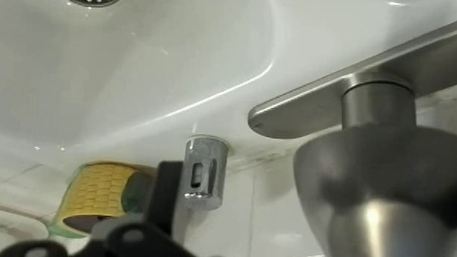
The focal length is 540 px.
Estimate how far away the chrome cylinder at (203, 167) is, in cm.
52.6
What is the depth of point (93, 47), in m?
0.652
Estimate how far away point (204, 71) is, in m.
0.498
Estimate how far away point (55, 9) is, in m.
0.654
